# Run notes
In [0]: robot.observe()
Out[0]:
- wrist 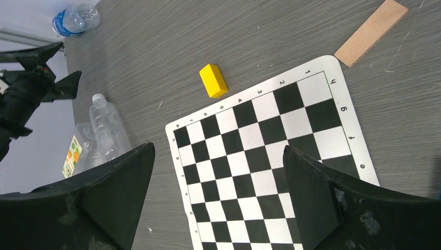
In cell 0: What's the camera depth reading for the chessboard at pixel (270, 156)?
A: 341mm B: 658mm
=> A
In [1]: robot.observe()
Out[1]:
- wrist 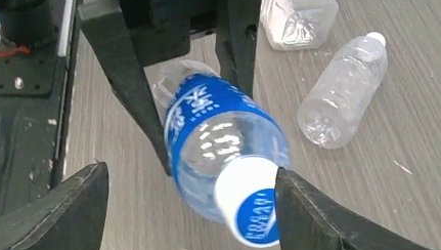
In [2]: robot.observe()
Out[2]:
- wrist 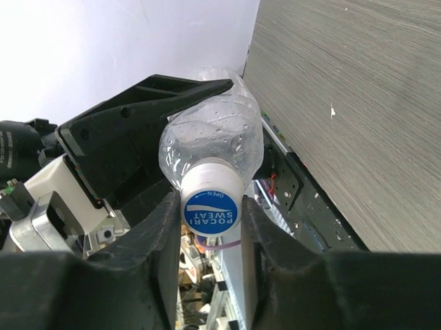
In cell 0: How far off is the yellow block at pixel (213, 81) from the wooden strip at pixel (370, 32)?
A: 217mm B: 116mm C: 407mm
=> A
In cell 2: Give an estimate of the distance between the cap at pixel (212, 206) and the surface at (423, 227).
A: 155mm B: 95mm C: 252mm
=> C
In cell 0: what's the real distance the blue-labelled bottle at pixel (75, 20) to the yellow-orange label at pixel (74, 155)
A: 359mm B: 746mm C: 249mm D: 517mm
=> A
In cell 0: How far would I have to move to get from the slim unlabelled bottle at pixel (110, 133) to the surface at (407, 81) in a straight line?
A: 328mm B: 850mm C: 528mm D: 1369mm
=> C
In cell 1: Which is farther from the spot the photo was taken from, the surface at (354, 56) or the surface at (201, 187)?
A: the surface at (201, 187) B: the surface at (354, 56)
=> B
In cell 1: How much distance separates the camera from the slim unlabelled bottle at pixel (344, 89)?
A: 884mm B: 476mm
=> B
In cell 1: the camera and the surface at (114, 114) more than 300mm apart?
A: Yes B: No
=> A
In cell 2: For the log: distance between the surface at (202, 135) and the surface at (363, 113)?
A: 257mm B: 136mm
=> A
